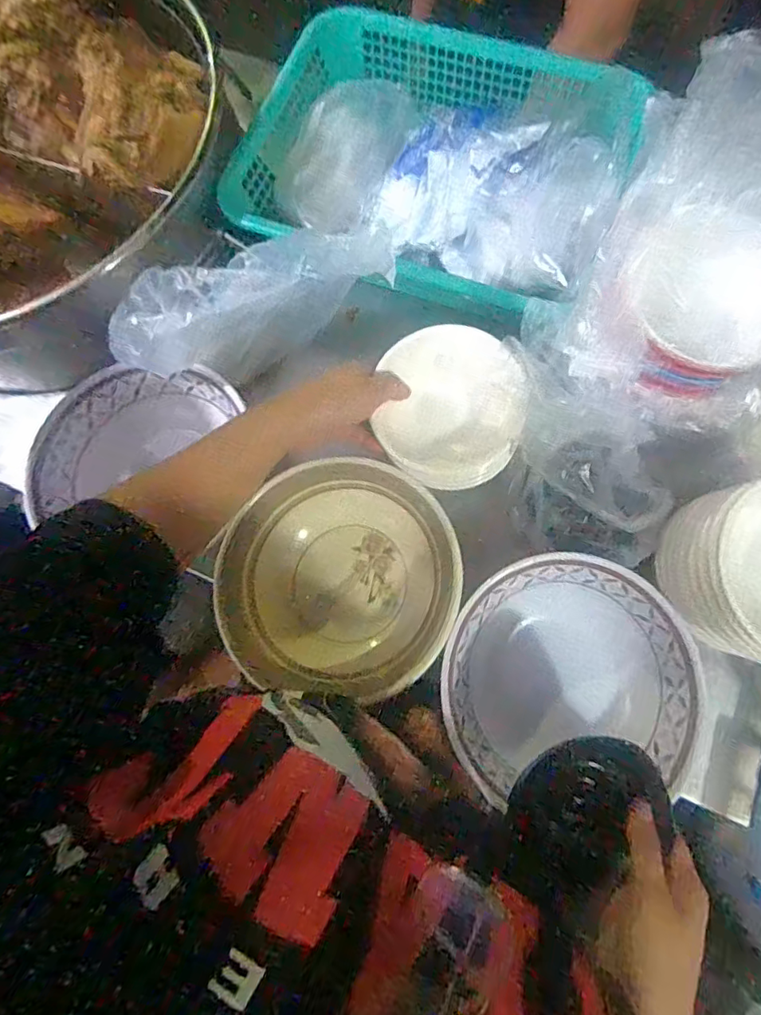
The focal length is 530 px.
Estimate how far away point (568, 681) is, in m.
0.41
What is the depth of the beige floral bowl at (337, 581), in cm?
46.1
